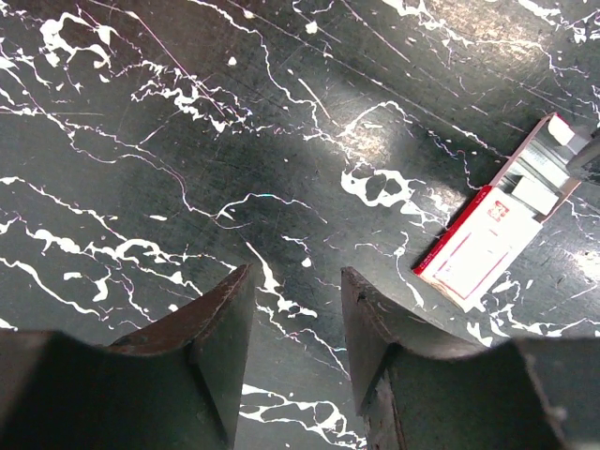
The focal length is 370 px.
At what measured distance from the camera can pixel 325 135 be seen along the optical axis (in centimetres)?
21.5

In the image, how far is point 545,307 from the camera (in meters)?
0.233

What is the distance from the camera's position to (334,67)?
208 millimetres

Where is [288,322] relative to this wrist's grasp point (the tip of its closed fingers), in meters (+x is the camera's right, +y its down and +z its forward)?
(-0.007, 0.041, 0.086)

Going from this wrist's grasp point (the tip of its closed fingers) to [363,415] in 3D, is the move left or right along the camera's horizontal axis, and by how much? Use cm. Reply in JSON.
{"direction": "right", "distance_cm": 2.0}

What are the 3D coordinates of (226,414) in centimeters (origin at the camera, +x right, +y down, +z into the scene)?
(-2.1, 5.1, 9.9)

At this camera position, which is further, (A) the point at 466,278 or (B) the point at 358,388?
(A) the point at 466,278

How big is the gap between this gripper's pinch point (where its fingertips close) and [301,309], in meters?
0.091

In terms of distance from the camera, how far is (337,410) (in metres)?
0.246

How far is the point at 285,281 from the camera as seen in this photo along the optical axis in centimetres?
23.0

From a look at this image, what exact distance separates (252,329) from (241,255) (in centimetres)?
5.0

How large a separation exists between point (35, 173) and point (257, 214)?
13.7cm

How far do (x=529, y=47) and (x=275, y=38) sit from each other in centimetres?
14.5

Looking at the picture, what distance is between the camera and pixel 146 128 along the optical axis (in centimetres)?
21.5

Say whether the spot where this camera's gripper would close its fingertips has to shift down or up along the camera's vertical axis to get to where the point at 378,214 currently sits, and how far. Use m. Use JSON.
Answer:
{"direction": "up", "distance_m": 0.028}

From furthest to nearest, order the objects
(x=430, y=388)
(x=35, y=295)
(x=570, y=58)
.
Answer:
(x=35, y=295) > (x=570, y=58) > (x=430, y=388)

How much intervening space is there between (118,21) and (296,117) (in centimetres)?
11.4

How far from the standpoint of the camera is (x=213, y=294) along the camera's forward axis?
108 mm

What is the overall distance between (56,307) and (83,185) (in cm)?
8.3

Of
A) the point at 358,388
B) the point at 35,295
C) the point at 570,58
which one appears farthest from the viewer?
the point at 35,295

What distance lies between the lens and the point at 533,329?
0.772 feet

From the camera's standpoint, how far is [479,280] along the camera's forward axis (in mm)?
217

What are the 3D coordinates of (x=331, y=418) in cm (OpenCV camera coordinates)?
(2.0, 12.9, 24.7)

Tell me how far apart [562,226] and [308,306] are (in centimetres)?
16.5

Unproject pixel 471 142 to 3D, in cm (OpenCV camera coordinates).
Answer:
(10.0, -5.1, 21.5)

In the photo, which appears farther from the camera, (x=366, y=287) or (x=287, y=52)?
(x=287, y=52)

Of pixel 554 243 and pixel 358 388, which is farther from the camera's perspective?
pixel 554 243
